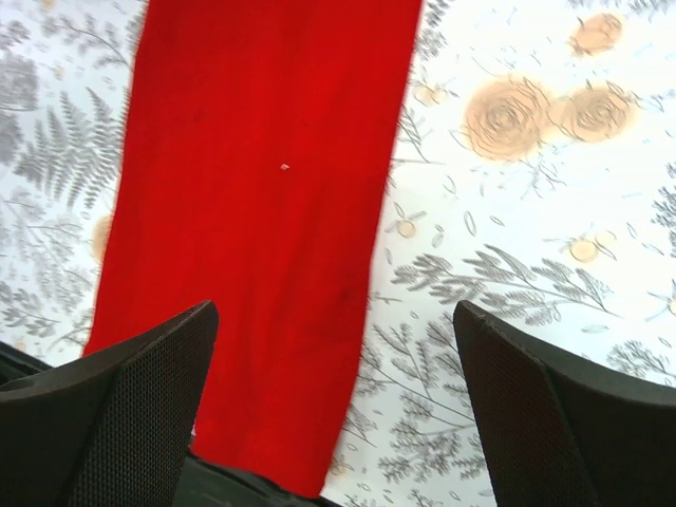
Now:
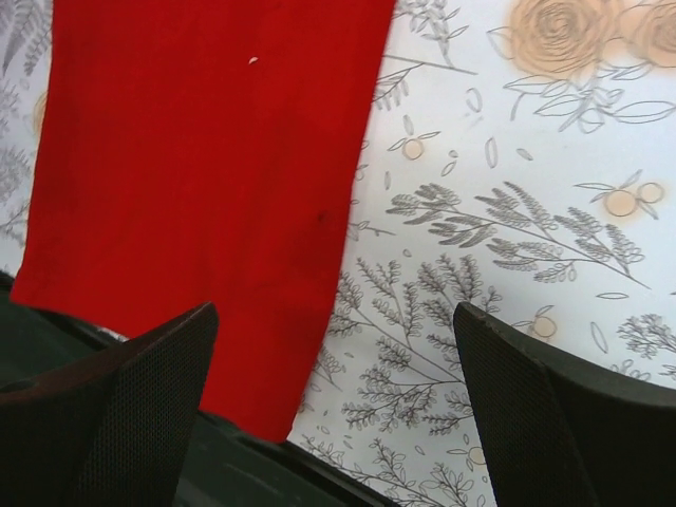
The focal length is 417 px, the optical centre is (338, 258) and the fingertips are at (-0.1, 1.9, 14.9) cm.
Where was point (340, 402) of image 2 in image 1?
[376, 458]
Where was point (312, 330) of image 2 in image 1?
[342, 392]
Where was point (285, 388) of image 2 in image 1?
[318, 445]
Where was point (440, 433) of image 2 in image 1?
[471, 476]
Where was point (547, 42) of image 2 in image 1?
[497, 133]
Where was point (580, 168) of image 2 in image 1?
[543, 226]
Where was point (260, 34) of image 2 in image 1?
[291, 145]
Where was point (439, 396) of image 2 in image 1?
[464, 440]
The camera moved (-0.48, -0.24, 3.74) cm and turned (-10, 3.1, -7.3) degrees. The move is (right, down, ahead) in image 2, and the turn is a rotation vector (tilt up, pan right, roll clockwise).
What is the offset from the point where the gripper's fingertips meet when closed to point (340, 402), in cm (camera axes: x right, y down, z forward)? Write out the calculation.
In image 1: (376, 458)
Lens distortion: small
Without the rotation = (376, 458) rotated by (10, -3.1, 7.3) degrees = (332, 376)
Disparity in y = 376 - 402 = -26 px
Pixels from centre = 376 - 258 = 118 px
Depth = (focal length * move down - pixels from centre * move ahead) / disparity = (417 * (-0.24) - 118 * 3.74) / (-26) = (-100.08 - 441.32) / (-26) = -541.4 / (-26) = 20.8 cm
Right of the camera = (x - centre x) * depth / focal length = (340 - 338) * 20.8 / 417 = 0.1 cm
Down from the camera = (y - centre y) * depth / focal length = (402 - 258) * 20.8 / 417 = 7.2 cm
Offset = (right, down, depth) - fingertips = (0.1, 7.2, 20.8) - (-0.1, 1.9, 14.9) = (0.2, 5.3, 5.9) cm
If I closed now, would that point be between the fingertips? no
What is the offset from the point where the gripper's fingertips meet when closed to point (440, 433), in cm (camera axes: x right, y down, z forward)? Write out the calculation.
In image 1: (471, 476)
Lens distortion: small
Without the rotation = (471, 476) rotated by (10, -3.1, 7.3) degrees = (416, 400)
Disparity in y = 400 - 433 = -33 px
Pixels from centre = 400 - 258 = 142 px
Depth = (focal length * move down - pixels from centre * move ahead) / disparity = (417 * (-0.24) - 142 * 3.74) / (-33) = (-100.08 - 531.08) / (-33) = -631.16 / (-33) = 19.1 cm
Right of the camera = (x - centre x) * depth / focal length = (440 - 338) * 19.1 / 417 = 4.7 cm
Down from the camera = (y - centre y) * depth / focal length = (433 - 258) * 19.1 / 417 = 8.0 cm
Offset = (right, down, depth) - fingertips = (4.7, 8.0, 19.1) - (-0.1, 1.9, 14.9) = (4.8, 6.1, 4.2) cm
If I closed now, would that point be between the fingertips? no
